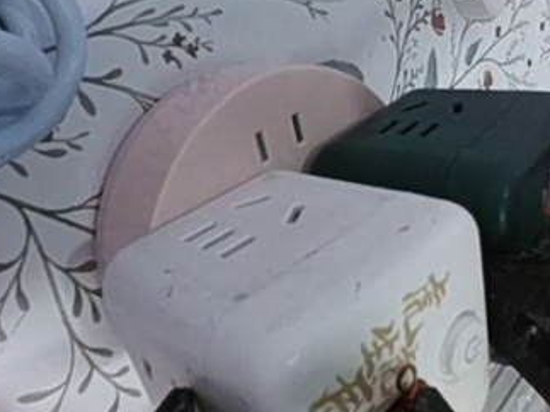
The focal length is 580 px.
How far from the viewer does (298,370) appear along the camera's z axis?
0.263ft

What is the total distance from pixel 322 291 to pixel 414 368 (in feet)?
0.081

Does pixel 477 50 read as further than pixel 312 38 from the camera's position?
Yes

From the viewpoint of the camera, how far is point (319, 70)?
153mm

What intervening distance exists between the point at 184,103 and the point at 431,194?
0.216 ft

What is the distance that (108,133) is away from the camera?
149 mm

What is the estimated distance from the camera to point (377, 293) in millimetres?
89

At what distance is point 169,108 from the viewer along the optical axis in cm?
14.9

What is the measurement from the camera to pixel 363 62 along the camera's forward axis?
21.7cm

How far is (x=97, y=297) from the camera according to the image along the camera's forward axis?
0.152m

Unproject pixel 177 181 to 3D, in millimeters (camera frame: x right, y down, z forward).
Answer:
(-22, -5, 129)

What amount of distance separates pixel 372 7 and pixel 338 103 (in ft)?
0.263

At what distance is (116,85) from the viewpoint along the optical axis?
14.9 centimetres

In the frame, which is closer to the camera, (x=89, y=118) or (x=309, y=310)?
(x=309, y=310)

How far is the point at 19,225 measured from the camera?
13.5 centimetres

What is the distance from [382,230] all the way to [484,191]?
3.0 cm

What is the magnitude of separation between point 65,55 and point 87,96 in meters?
0.026

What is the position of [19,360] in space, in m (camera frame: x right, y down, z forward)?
(-0.065, 0.041, 0.138)

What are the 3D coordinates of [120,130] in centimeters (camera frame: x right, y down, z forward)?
(-4.2, -2.0, 15.2)

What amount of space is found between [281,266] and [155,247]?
0.033 meters

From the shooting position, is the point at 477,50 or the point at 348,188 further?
the point at 477,50

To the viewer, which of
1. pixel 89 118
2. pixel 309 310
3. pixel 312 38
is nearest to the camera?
pixel 309 310

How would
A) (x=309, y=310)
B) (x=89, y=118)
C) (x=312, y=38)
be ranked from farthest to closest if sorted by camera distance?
1. (x=312, y=38)
2. (x=89, y=118)
3. (x=309, y=310)
